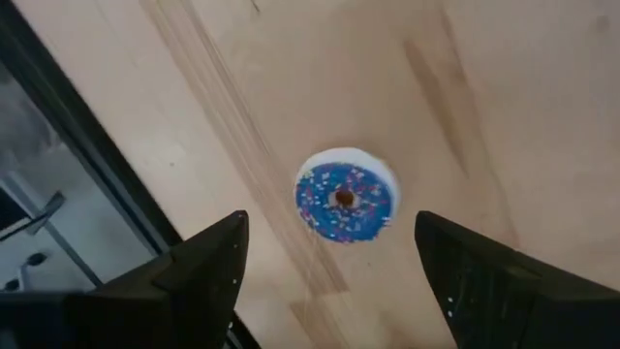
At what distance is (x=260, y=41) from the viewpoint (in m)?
0.14

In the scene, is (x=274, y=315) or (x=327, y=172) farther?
(x=274, y=315)

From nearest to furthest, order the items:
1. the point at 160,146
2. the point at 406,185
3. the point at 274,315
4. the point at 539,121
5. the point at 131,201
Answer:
the point at 539,121 < the point at 406,185 < the point at 160,146 < the point at 131,201 < the point at 274,315

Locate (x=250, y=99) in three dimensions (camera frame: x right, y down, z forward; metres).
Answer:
(-0.029, -0.036, 0.151)

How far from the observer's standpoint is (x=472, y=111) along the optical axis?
0.426 ft

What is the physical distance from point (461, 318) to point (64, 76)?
0.22 m

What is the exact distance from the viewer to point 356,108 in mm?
141

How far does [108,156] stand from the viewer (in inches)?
7.40

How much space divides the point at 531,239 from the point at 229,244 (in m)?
0.14

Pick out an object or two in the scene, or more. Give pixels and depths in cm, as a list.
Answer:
- black frame rail (90, 140): 18.2 cm

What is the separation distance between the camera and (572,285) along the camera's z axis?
6.0 centimetres

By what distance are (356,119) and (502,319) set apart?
96mm

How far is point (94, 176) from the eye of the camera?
19.3 centimetres

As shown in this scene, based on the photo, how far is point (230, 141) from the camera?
0.536 feet

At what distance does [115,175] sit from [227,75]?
0.10m

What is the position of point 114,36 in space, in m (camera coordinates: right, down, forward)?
(-0.096, -0.068, 0.152)

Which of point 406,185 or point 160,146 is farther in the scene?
point 160,146

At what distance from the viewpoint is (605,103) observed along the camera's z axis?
0.12 m
